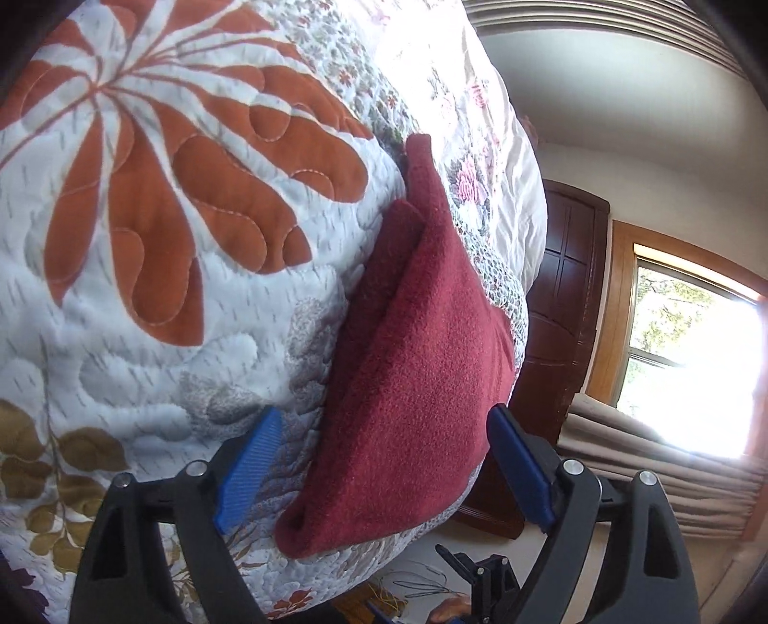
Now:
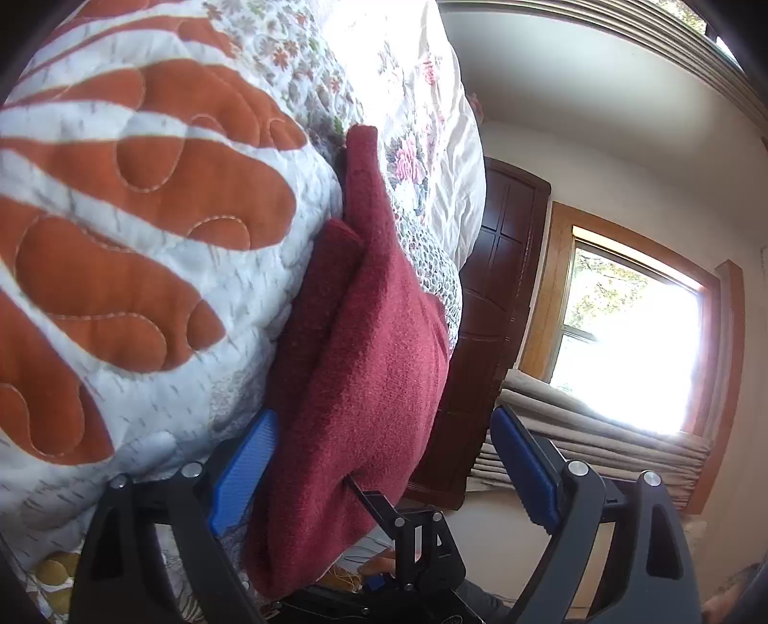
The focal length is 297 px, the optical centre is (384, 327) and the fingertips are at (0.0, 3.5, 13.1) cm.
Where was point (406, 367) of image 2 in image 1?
[467, 342]
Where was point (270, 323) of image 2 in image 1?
[346, 272]
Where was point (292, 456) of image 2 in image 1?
[354, 396]
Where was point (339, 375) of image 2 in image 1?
[402, 321]
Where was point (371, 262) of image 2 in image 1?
[430, 231]
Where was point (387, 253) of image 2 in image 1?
[443, 225]
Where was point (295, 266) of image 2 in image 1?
[368, 229]
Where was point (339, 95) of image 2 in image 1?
[396, 111]
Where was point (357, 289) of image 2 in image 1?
[419, 252]
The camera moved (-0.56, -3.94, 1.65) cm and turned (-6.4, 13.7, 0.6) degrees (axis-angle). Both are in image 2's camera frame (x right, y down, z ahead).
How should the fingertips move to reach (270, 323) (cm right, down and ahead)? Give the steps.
In image 1: (346, 272)
Lens distortion: small
Corrected for the turn = (346, 272) rotated by (6.4, -13.7, -0.6) degrees = (267, 233)
Shift in y = 233 − 323 = -90 px
Pixels from centre = 233 − 327 = -94 px
Depth = (focal length × move down − pixels from centre × move ahead) / shift = (297 × (-3.94) − (-94) × 1.65) / (-90) = (-1170.18 − (-155.1)) / (-90) = -1015.08 / (-90) = 11.3 cm
Right of the camera ≈ -4.6 cm
Down from the camera ≈ -0.1 cm
Offset = (right, down, depth) − fingertips = (-4.6, -0.1, 11.3) − (0.0, 3.5, 13.1) = (-4.6, -3.6, -1.8) cm
Between the fingers? no
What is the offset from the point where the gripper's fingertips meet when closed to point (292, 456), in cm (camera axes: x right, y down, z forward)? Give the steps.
In image 1: (354, 396)
Lens distortion: too large to triangulate
Depth ≈ 11.7 cm
Right of the camera ≈ -4.0 cm
Down from the camera ≈ 5.7 cm
Offset = (right, down, depth) − fingertips = (-4.0, 5.7, 11.7) − (0.0, 3.5, 13.1) = (-4.0, 2.2, -1.4) cm
Between the fingers? maybe
